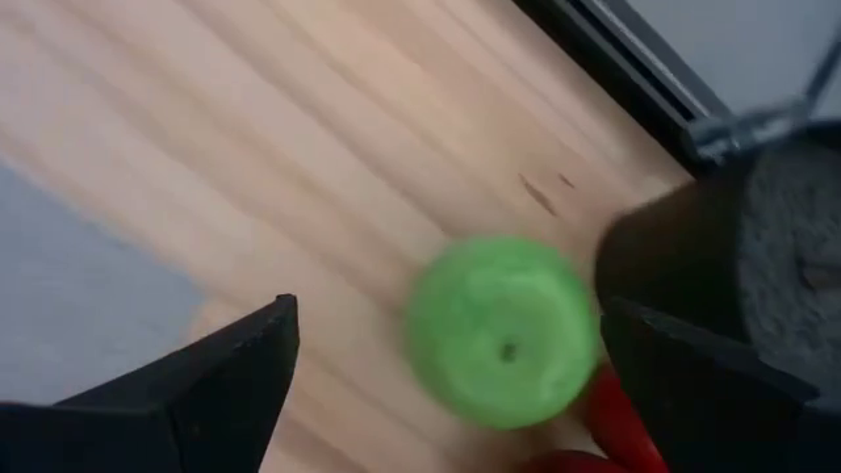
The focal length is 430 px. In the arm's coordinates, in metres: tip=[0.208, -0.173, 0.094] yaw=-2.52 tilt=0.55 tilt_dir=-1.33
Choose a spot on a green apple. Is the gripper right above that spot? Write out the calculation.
Green apple: at (500, 327)
Going straight down, the gripper lands at: (413, 309)
Error right in the picture ≈ 0.026 m
Error up in the picture ≈ -0.006 m
Picture right, in the arm's axes = (cos(yaw), sin(yaw)) = (cos(-2.52), sin(-2.52)) = (-0.813, -0.582)
Picture up, in the arm's axes = (-sin(yaw), cos(yaw)) = (0.582, -0.813)
Move = error right × picture right + error up × picture up = 0.026 × (-0.813, -0.582) + (-0.006) × (0.582, -0.813) = (-0.025, -0.010) m
Target = tip + move = (0.208, -0.173) + (-0.025, -0.010) = (0.183, -0.183) m
Distance to move = √((-0.025)² + (-0.010)²) = 0.027 m
Lined up (within 0.02 m)? 0.027 ≥ 0.02, so no
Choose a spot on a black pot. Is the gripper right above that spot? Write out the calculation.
Black pot: at (736, 237)
Going straight down, the gripper lands at: (413, 309)
Error right in the picture ≈ 0.109 m
Error up in the picture ≈ 0.027 m
Picture right, in the arm's axes = (cos(yaw), sin(yaw)) = (cos(-2.52), sin(-2.52)) = (-0.813, -0.582)
Picture up, in the arm's axes = (-sin(yaw), cos(yaw)) = (0.582, -0.813)
Move = error right × picture right + error up × picture up = 0.109 × (-0.813, -0.582) + 0.027 × (0.582, -0.813) = (-0.073, -0.085) m
Target = tip + move = (0.208, -0.173) + (-0.073, -0.085) = (0.135, -0.258) m
Distance to move = √((-0.073)² + (-0.085)²) = 0.112 m
Lined up (within 0.02 m)? 0.112 ≥ 0.02, so no
